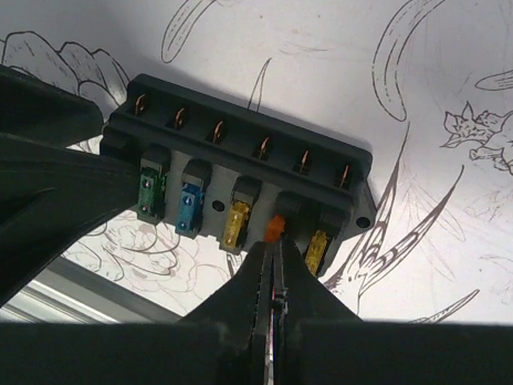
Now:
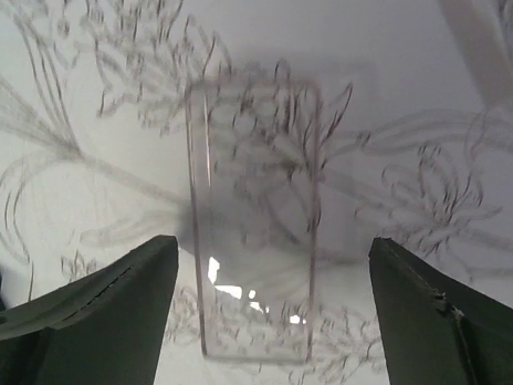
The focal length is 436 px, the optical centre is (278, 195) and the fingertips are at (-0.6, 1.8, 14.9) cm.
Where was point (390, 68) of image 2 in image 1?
out of view
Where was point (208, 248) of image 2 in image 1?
out of view
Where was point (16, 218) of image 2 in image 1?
[398, 68]
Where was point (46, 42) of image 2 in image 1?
out of view
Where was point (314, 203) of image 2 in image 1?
out of view
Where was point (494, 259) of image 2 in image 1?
out of view
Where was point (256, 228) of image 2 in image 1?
out of view
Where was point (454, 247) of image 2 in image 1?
out of view
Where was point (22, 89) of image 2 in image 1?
out of view
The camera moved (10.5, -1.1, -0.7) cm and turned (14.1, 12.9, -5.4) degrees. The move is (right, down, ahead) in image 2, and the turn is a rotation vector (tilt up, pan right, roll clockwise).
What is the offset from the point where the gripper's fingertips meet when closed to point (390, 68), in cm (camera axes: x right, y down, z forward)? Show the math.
In image 1: out of view, so can't triangulate
Depth: about 13.2 cm
Right of the camera = (x - centre x) * depth / focal length = (390 - 278) * 13.2 / 436 = 3.4 cm
Down from the camera = (y - centre y) * depth / focal length = (68 - 195) * 13.2 / 436 = -3.8 cm
From the fingertips = (right, down, depth) - fingertips = (3.4, -3.8, 13.2) - (-0.6, 1.8, 14.9) = (4.0, -5.6, -1.7) cm
Between the fingers? no
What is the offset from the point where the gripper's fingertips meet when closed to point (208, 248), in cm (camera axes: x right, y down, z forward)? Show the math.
In image 1: out of view, so can't triangulate
Depth: about 15.7 cm
Right of the camera = (x - centre x) * depth / focal length = (208 - 278) * 15.7 / 436 = -2.5 cm
Down from the camera = (y - centre y) * depth / focal length = (248 - 195) * 15.7 / 436 = 1.9 cm
From the fingertips = (right, down, depth) - fingertips = (-2.5, 1.9, 15.7) - (-0.6, 1.8, 14.9) = (-1.9, 0.1, 0.8) cm
Between the fingers? yes
